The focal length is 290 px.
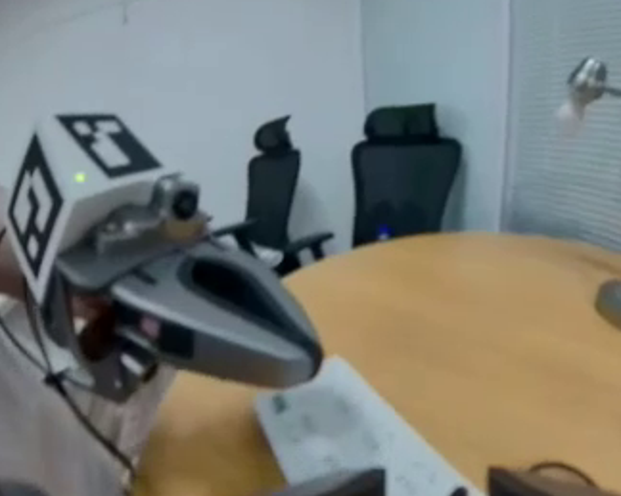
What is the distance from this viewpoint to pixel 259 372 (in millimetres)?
139

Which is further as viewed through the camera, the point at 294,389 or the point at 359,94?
the point at 359,94

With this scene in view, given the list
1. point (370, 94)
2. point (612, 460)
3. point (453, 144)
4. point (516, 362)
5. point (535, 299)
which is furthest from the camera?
point (370, 94)

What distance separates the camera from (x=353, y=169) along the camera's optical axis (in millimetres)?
1425

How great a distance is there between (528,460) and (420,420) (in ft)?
0.31

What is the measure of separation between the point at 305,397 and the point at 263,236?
58.47 inches

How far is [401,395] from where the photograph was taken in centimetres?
22.5

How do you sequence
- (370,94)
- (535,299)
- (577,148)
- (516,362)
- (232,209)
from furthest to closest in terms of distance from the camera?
(232,209) > (370,94) > (577,148) > (535,299) > (516,362)

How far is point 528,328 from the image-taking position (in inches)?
10.56

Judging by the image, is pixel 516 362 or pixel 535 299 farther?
pixel 535 299

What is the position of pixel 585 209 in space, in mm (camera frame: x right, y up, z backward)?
(720, 162, -567)

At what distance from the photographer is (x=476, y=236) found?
2.148ft

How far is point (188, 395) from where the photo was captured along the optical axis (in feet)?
1.00

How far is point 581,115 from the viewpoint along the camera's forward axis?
1.032 feet

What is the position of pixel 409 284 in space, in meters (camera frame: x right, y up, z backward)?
(0.155, -0.055, -0.447)

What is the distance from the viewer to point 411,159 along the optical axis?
1175 mm

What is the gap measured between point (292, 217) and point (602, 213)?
1.81 m

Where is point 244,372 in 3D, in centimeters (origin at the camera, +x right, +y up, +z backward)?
(-3.5, -5.8, -14.0)

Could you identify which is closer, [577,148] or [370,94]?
[577,148]

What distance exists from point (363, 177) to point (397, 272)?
3.117 feet

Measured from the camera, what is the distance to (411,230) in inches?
46.56

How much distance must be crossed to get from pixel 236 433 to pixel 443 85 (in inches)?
53.07

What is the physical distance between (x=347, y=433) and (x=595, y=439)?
20.4 cm
